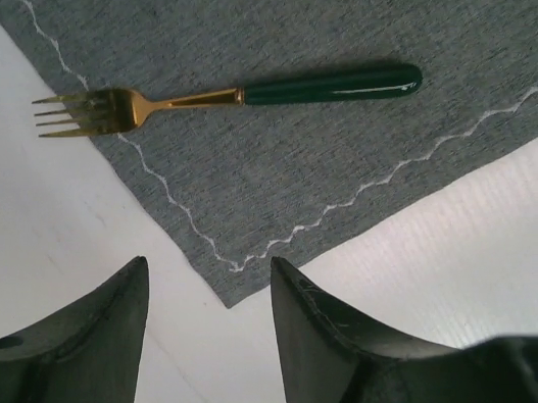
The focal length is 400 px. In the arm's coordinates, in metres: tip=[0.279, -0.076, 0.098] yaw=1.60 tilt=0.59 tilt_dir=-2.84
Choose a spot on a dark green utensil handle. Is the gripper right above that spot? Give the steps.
Dark green utensil handle: pixel (393, 80)
Going straight down, the gripper lands at: (236, 205)
Gap right in the image ≈ 0.076 m
Gap up in the image ≈ 0.068 m
Image right, in the arm's axes = (cos(yaw), sin(yaw)) = (cos(1.60), sin(1.60)) = (-0.029, 1.000)
Image up, in the arm's axes = (-sin(yaw), cos(yaw)) = (-1.000, -0.029)
Move = gap right · image right + gap up · image up = 0.076 · (-0.029, 1.000) + 0.068 · (-1.000, -0.029) = (-0.070, 0.074) m
New position = tip + move = (0.279, -0.076) + (-0.070, 0.074) = (0.209, -0.002) m
Distance to move = √((-0.070)² + 0.074²) = 0.102 m
Lined up (within 0.02 m)? 0.102 ≥ 0.02, so no
